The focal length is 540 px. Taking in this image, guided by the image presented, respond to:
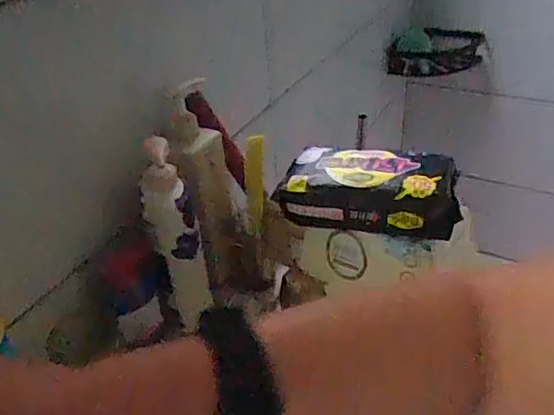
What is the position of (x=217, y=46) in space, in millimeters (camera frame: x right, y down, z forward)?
(-104, -282, 922)

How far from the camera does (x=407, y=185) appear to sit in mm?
519

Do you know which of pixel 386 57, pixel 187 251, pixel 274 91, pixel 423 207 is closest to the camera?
pixel 423 207

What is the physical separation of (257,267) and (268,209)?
0.478ft

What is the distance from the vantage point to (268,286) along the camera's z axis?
2.392 feet

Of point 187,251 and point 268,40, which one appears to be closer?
point 187,251

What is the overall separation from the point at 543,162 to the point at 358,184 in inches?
16.19

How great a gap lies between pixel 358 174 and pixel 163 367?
0.349 meters

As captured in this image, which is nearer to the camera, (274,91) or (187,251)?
(187,251)

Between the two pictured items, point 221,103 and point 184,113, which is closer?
point 184,113

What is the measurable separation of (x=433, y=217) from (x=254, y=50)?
0.493 m

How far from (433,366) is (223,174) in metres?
0.458

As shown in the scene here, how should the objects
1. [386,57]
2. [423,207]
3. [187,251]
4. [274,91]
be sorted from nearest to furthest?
[423,207]
[187,251]
[386,57]
[274,91]

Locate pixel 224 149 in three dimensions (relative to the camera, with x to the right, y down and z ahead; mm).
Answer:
(-68, -75, 687)

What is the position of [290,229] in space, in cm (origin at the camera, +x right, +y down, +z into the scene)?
(1.6, 2.5, 61.2)

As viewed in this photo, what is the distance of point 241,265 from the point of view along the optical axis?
70.8 cm

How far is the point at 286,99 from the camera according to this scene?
3.243 ft

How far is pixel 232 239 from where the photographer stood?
2.297 ft

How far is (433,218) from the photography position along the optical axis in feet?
1.701

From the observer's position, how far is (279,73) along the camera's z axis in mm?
989

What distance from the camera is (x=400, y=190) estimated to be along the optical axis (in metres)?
0.520

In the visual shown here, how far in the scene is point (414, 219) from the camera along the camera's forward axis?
1.712 ft

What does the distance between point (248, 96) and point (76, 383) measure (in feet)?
2.746
